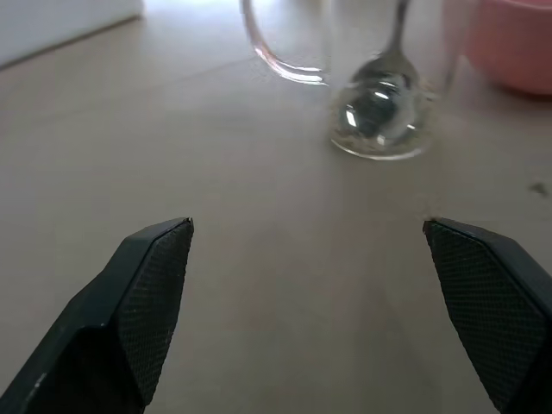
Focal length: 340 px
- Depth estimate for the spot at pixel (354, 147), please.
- approximately 19.2 centimeters
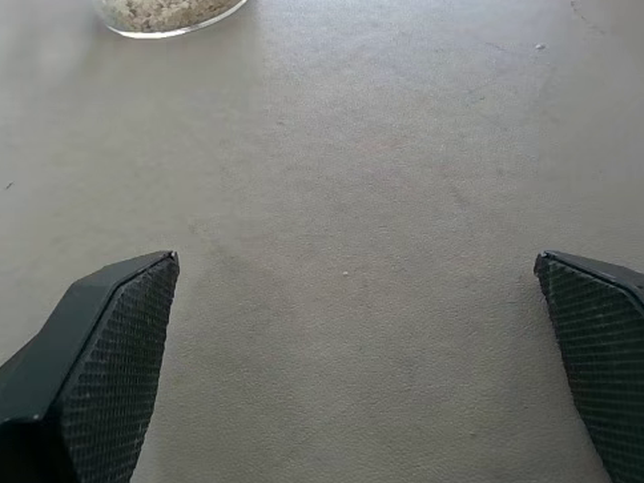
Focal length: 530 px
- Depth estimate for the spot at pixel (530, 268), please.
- approximately 10.9 centimeters
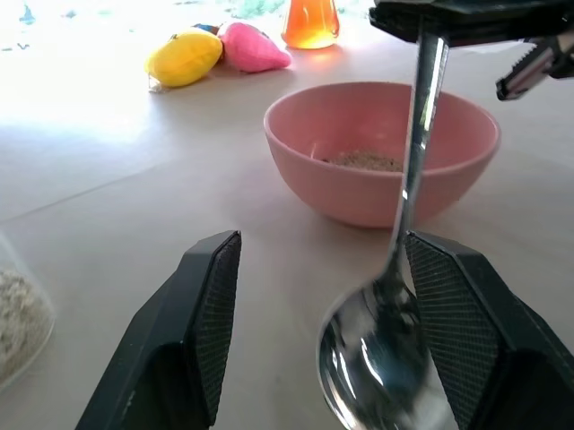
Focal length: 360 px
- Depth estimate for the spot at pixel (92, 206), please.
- approximately 25.5 centimeters
